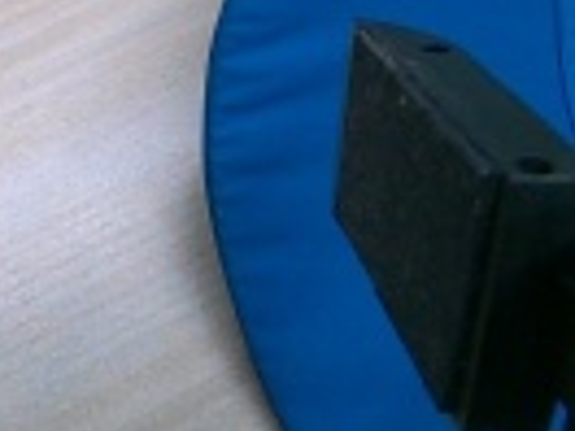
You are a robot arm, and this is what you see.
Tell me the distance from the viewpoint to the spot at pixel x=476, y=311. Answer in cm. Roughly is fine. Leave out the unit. 9
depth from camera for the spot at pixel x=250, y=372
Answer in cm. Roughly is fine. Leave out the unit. 15
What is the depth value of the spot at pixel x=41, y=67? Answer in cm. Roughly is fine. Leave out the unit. 17
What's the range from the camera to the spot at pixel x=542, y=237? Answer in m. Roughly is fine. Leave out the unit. 0.08
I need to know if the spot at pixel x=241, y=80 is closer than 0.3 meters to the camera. yes
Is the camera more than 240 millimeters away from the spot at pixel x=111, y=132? no
